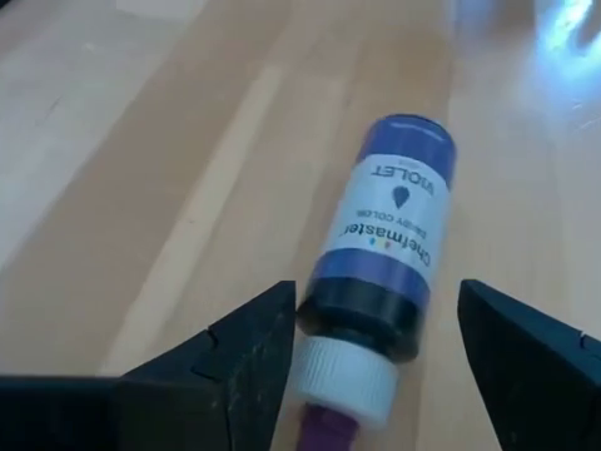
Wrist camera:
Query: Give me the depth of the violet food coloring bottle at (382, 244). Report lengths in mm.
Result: 111
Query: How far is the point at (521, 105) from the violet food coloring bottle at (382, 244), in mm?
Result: 140
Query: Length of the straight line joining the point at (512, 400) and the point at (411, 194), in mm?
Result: 63
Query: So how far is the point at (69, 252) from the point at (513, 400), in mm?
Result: 142
